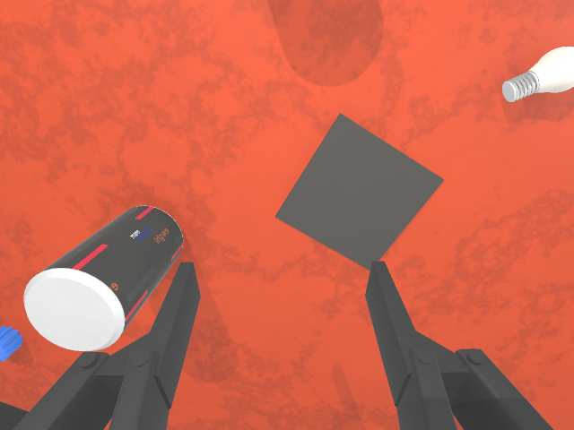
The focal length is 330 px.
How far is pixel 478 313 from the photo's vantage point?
0.341m

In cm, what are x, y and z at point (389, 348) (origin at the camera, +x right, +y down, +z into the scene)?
(3.4, 4.5, 11.0)

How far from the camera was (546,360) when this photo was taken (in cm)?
35.9

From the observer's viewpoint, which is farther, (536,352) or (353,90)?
(536,352)

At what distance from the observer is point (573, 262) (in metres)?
0.314

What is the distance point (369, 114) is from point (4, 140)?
32.4 centimetres

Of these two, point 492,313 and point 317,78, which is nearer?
point 317,78

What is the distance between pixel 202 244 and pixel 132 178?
8.9 cm

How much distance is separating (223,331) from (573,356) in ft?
1.248

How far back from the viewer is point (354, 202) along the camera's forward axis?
299mm

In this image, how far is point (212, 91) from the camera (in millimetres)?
273

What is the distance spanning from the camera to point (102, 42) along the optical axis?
263 mm

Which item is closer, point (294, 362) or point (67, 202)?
point (67, 202)

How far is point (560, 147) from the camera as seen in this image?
0.276m

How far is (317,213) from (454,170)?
0.125 m

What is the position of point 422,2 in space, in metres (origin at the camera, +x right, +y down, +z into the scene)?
(0.100, -0.157, 0.243)

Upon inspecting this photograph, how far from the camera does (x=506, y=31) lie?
247 millimetres
